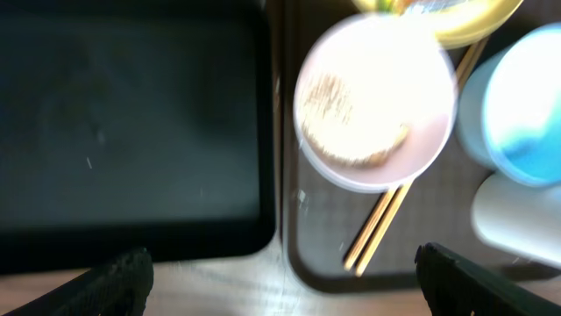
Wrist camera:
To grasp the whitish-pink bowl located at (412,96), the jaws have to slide right.
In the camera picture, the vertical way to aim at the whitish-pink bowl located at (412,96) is up.
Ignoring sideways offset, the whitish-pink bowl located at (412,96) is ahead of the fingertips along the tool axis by 15.9 centimeters.
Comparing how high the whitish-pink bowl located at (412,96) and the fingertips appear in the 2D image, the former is higher.
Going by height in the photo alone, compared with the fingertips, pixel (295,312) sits lower.
